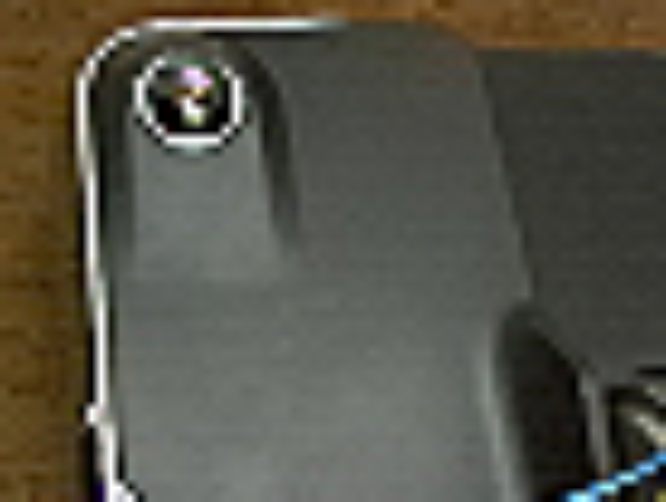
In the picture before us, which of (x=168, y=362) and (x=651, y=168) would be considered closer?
(x=168, y=362)

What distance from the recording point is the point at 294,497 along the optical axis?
1.362 feet

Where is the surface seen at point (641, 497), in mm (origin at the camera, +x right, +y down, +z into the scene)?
(143, 115, 388)

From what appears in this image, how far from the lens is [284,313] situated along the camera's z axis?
1.482 ft

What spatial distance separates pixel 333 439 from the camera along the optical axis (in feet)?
1.404

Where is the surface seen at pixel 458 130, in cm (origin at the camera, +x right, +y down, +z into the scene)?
(7.3, -7.0, 50.6)

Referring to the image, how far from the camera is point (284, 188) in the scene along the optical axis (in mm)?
477

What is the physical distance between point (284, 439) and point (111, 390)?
0.083m

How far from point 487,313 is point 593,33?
1.359 feet

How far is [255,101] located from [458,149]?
0.115m

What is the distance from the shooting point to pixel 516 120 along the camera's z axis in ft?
1.843

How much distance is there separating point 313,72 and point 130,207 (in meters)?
0.127

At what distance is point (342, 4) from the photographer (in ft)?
2.657

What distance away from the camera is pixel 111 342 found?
437 millimetres

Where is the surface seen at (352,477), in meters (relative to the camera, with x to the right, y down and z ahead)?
(0.010, 0.109, 0.421)

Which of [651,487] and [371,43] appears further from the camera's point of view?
[371,43]

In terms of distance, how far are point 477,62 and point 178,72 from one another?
6.86 inches

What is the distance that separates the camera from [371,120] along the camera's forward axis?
50.0 centimetres

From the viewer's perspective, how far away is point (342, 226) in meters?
0.474

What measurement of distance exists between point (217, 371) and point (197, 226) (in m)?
0.076

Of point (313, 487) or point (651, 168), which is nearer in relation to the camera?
point (313, 487)
